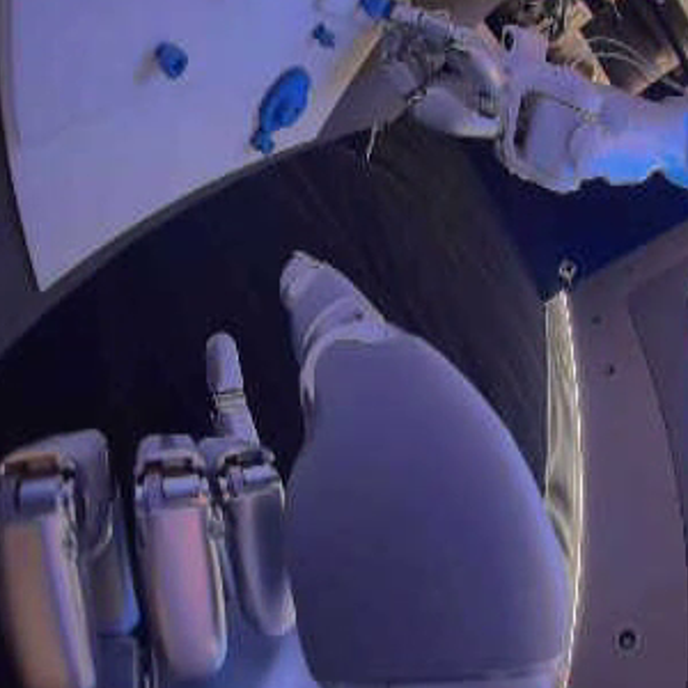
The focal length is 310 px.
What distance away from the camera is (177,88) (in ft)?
0.514

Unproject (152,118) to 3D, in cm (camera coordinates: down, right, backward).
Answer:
(-12.1, -11.6, -15.7)

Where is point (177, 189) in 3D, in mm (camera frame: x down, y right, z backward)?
(-117, -145, -243)

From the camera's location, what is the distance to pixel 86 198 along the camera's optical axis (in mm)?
147

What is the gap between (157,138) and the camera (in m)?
0.174

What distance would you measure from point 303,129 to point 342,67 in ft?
0.289

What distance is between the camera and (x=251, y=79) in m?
0.213

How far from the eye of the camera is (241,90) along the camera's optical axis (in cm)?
21.5

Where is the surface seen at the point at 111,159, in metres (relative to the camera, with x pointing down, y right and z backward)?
(-0.099, -0.139, -0.147)

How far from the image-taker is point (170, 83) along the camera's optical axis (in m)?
0.149

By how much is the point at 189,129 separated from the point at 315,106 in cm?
20.4

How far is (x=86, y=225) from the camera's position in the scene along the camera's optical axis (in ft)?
0.533

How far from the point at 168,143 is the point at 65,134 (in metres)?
0.090

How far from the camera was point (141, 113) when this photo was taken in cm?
14.5

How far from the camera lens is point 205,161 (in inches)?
9.88
